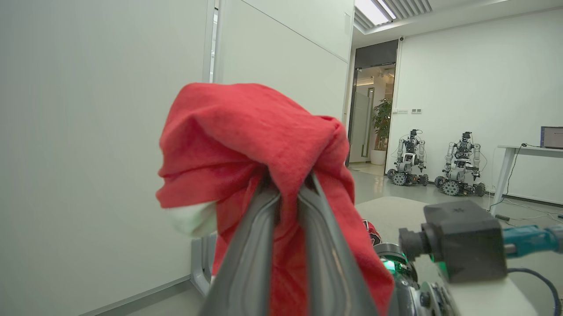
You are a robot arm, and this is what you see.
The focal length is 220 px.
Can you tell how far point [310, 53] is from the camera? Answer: The camera is 124.0 cm from point [310, 53].
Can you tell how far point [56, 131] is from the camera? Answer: The camera is 53.9 cm from point [56, 131].
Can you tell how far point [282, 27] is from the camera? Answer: The camera is 107.4 cm from point [282, 27].
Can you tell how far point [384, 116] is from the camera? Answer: The camera is 449.2 cm from point [384, 116].
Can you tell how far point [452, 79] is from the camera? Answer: The camera is 342.0 cm from point [452, 79].
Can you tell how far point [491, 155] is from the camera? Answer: The camera is 305.4 cm from point [491, 155].
